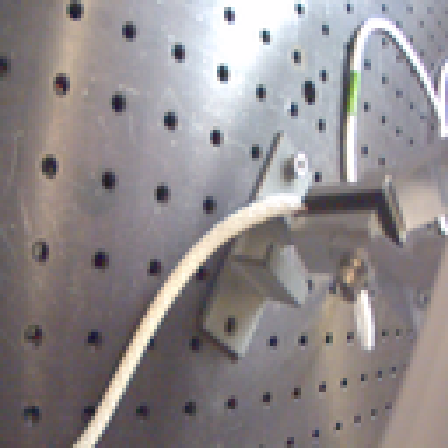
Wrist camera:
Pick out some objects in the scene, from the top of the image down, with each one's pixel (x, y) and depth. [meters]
white cable: [351, 117]; 0.221 m
white cable: [278, 204]; 0.140 m
gray metal bracket: [260, 267]; 0.154 m

